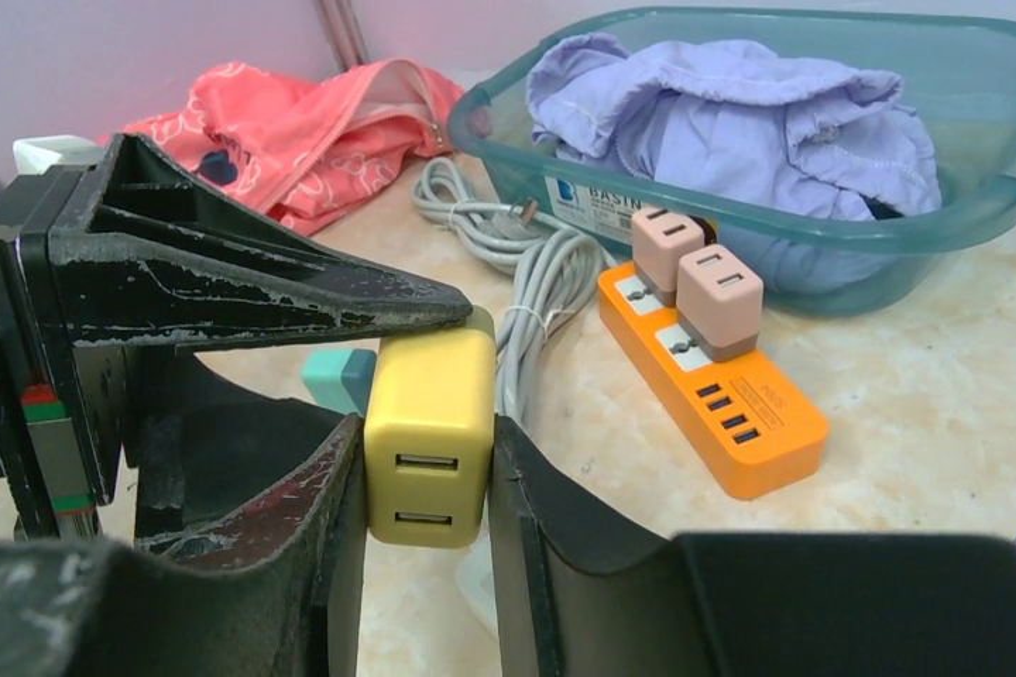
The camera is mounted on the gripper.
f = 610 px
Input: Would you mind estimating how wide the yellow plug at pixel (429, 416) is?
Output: 1.0 in.
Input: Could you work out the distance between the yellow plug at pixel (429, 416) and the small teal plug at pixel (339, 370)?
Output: 10.1 in.
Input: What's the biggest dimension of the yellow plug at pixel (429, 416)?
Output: 1.8 in.
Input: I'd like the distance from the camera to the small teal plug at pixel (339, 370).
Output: 14.5 in.
